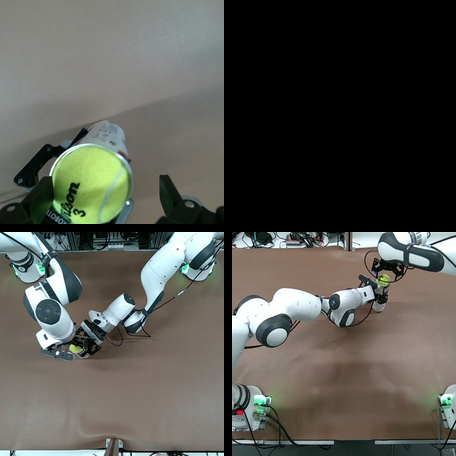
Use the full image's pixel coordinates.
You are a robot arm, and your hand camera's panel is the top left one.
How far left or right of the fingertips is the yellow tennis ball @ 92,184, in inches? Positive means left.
0.4
